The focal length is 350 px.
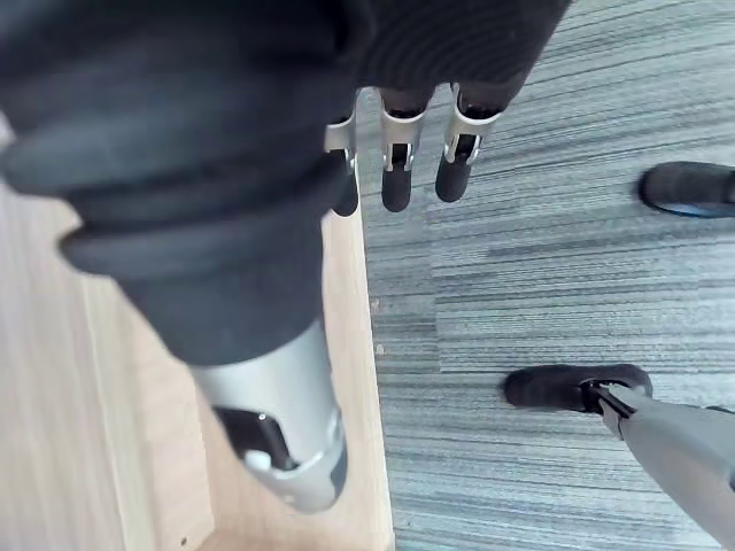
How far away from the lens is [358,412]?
1.925 feet

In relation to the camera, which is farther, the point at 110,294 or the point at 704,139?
the point at 704,139

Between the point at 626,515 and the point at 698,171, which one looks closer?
the point at 698,171

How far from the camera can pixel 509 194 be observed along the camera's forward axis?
53.2cm

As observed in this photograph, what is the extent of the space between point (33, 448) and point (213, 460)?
0.510m

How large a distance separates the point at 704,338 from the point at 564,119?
14.01 inches

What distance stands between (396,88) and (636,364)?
601 millimetres

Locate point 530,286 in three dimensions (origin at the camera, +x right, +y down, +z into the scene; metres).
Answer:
(0.266, -0.003, 0.535)

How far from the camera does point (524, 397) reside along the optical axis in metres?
0.537

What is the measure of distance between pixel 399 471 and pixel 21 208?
0.640 metres

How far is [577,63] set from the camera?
1.591ft

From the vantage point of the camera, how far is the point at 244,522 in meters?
0.658

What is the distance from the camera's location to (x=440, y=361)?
594 millimetres

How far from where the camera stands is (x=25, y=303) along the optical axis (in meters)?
0.209

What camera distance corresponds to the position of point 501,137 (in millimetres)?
528

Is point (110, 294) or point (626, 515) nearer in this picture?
point (110, 294)

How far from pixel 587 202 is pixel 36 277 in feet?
1.989

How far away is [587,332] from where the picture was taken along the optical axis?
51.4 cm

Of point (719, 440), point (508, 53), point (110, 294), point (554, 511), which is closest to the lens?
point (508, 53)

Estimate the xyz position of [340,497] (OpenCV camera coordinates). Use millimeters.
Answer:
(-28, 360, 599)

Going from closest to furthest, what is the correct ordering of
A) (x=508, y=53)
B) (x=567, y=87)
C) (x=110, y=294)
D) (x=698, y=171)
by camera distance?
(x=508, y=53) < (x=110, y=294) < (x=698, y=171) < (x=567, y=87)

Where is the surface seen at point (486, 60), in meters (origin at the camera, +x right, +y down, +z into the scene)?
(0.024, -0.041, 0.063)

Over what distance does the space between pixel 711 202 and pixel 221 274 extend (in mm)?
611
